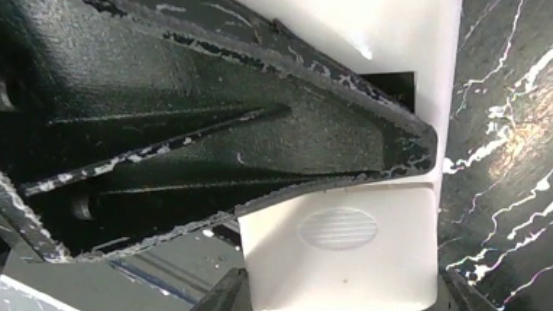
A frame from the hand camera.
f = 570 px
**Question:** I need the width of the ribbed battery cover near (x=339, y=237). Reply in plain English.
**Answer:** Approximately 1.1 cm.

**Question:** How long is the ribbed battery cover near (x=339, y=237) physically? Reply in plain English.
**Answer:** I make the ribbed battery cover near (x=339, y=237) about 1.9 cm.

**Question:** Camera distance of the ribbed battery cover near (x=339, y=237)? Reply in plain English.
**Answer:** Maybe 14.2 cm.

